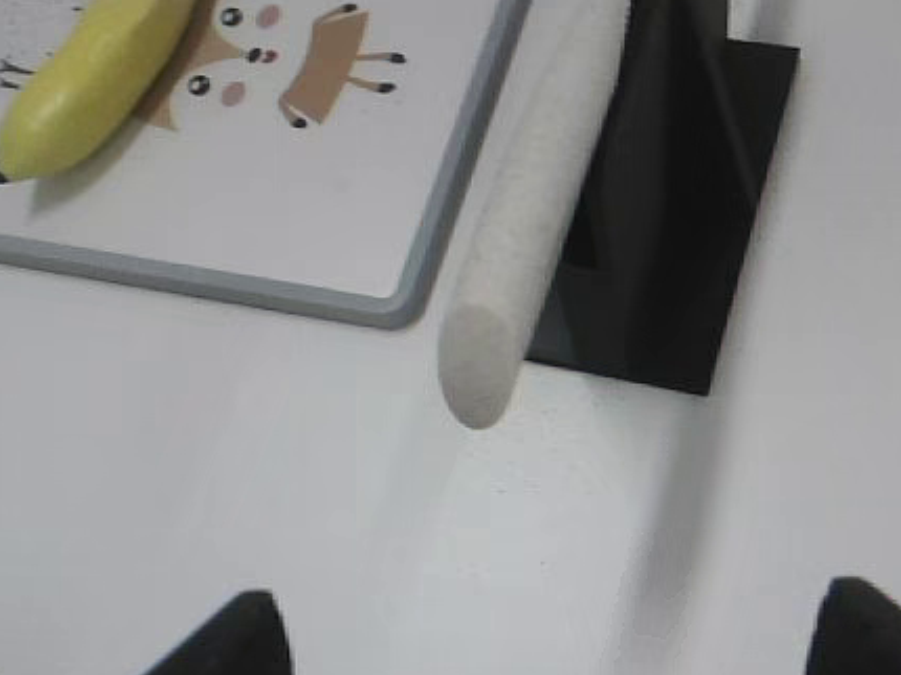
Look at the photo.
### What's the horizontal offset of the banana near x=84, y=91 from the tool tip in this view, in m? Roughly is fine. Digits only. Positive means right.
-0.18

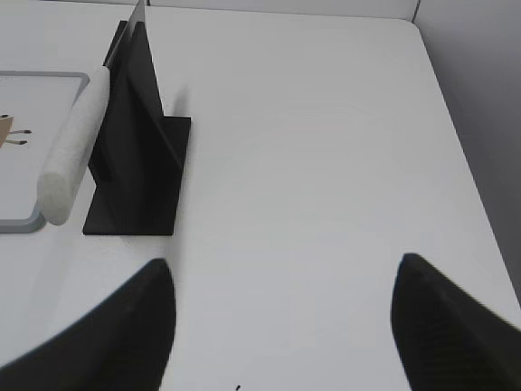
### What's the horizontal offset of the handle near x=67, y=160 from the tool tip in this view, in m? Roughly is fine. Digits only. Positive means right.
-0.12

